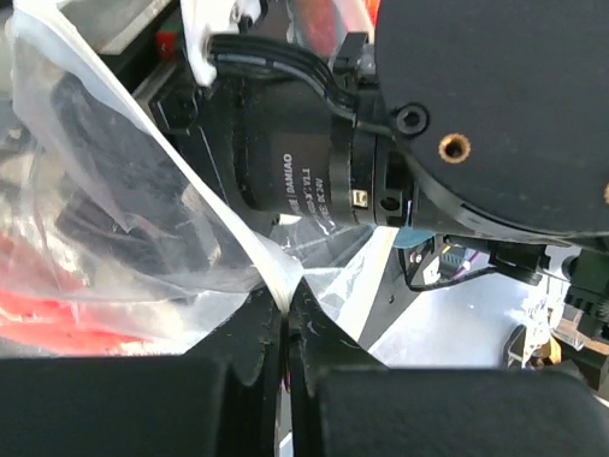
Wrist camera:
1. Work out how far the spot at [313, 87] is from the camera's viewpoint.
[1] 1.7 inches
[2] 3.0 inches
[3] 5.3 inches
3
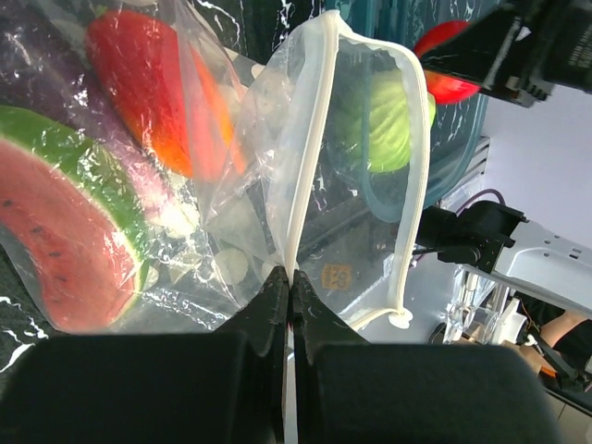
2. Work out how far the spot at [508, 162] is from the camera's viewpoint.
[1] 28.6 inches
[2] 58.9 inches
1
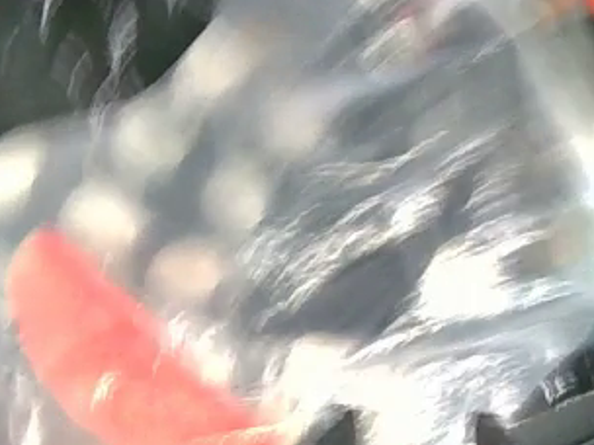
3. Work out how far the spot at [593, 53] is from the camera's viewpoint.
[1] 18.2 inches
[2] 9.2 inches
2
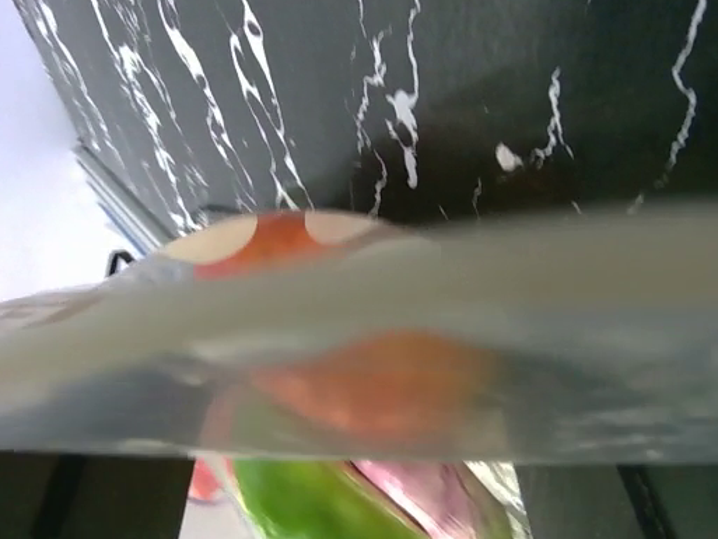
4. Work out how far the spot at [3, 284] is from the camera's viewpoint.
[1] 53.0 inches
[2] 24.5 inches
2
